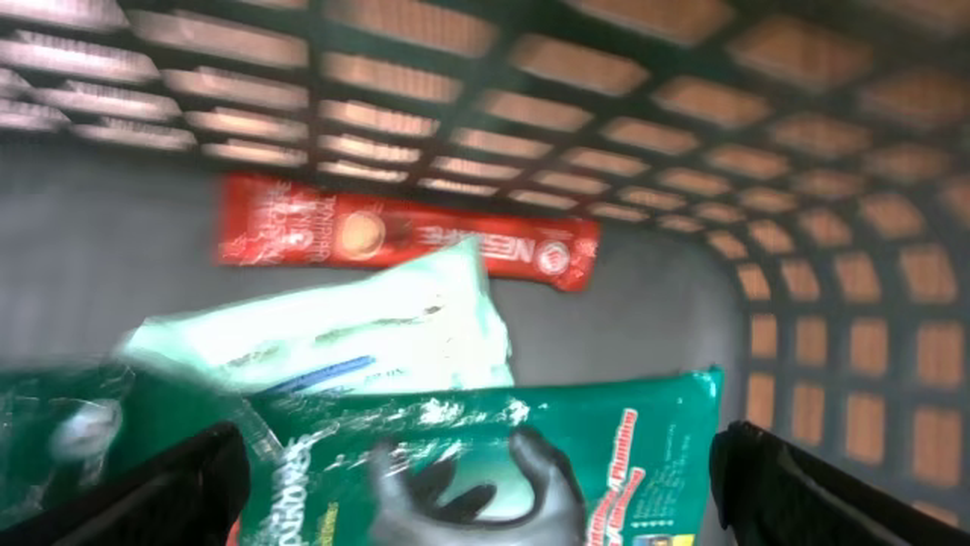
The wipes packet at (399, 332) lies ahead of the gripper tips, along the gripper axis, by ten centimetres.
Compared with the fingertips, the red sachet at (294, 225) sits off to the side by seven centimetres to the left.
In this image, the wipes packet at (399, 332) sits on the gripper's left.
